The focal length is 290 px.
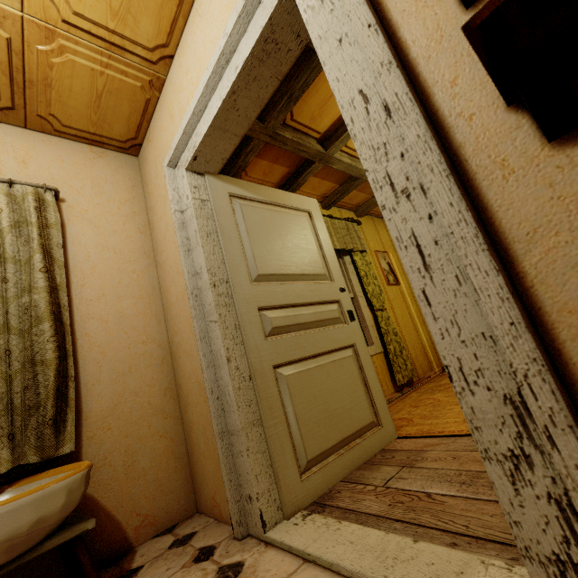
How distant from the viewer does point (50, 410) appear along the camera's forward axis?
1.60 meters

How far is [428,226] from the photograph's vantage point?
2.50ft

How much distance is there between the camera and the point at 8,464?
145 cm

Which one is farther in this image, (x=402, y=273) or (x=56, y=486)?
(x=402, y=273)

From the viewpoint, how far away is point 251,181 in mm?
3455

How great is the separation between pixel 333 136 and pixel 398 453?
2953 millimetres

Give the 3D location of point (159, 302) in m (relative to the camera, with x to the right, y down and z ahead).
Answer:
(-1.03, 0.11, 2.30)

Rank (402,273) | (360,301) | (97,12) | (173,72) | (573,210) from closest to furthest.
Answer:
1. (573,210)
2. (97,12)
3. (173,72)
4. (360,301)
5. (402,273)

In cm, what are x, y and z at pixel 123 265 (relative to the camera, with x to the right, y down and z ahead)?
(-128, -18, 223)

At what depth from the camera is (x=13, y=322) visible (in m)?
1.66

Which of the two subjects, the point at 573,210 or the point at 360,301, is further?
the point at 360,301

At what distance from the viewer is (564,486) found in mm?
582

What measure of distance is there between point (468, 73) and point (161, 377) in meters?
2.28

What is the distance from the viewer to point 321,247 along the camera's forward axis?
248 cm

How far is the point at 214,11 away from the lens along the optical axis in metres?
1.56

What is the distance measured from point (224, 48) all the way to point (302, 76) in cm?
108

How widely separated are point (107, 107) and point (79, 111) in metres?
0.20

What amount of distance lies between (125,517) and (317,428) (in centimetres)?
124

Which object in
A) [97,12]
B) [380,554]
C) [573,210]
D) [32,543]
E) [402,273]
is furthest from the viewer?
[402,273]

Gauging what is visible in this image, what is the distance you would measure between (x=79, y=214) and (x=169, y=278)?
0.83m

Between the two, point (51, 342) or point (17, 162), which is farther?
point (17, 162)

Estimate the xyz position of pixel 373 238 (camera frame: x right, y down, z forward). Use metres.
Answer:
(1.46, -0.87, 5.01)

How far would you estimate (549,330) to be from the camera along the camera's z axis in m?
0.60
